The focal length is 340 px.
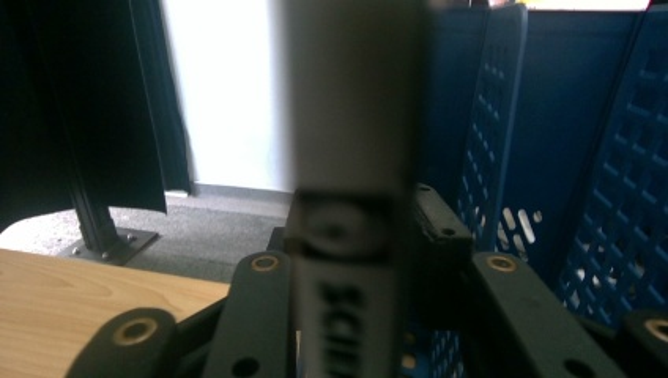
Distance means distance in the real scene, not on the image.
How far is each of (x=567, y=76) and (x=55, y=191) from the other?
1.671m

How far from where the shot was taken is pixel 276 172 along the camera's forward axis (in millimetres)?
1821

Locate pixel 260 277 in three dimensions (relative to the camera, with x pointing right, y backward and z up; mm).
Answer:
(-15, -69, -18)

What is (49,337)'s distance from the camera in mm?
312

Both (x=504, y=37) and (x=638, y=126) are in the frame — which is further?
(x=638, y=126)

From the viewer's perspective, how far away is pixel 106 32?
3.715 feet

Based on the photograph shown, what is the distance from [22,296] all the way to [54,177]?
1232mm

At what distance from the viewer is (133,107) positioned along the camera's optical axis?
1.236 metres

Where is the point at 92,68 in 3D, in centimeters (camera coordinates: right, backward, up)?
(-83.3, -117.5, 41.5)

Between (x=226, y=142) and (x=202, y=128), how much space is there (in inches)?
5.56

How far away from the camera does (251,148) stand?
178.7cm

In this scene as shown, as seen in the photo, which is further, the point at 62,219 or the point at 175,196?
the point at 175,196

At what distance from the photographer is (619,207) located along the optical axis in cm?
19.5

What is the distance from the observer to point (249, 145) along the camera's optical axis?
5.850 feet

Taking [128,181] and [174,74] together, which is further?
[174,74]

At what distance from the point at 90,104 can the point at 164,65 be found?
1.688ft

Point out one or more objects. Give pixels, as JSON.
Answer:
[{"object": "thin book", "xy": [355, 158]}]

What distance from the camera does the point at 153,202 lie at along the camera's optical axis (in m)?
1.388
